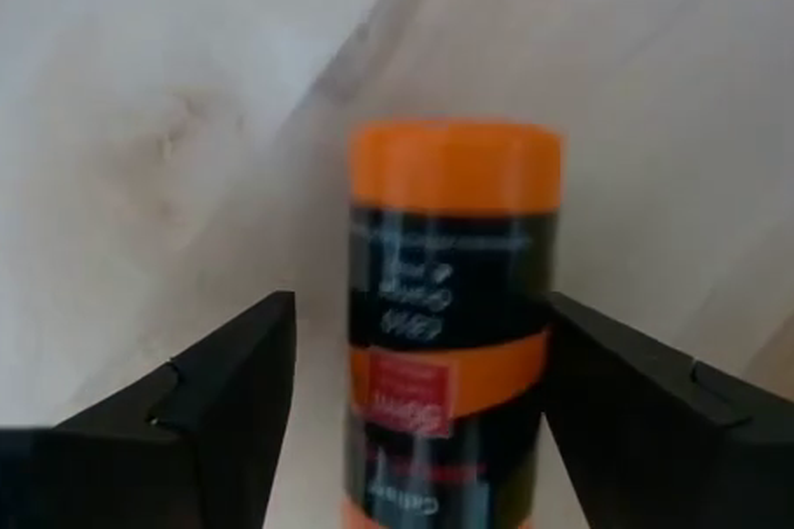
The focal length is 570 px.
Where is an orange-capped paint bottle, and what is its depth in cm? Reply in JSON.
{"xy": [454, 320], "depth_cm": 7.6}
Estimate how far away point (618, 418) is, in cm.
7.5
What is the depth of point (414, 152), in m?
0.074
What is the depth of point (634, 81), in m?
0.107
